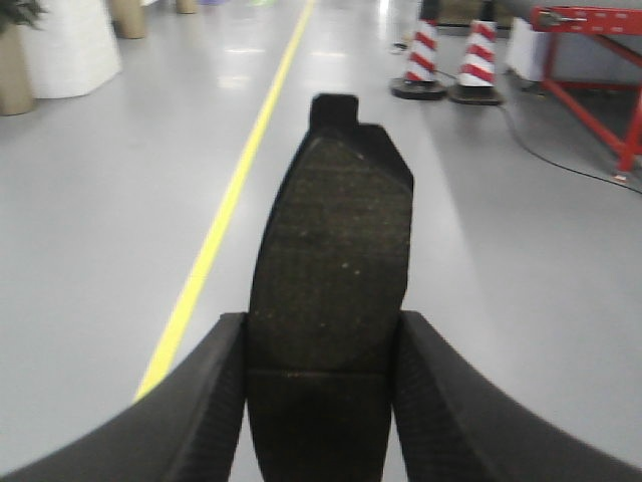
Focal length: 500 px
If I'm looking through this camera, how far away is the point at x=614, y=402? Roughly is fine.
116 centimeters
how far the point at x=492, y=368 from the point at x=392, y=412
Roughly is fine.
124 centimeters
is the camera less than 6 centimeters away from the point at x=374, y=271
no
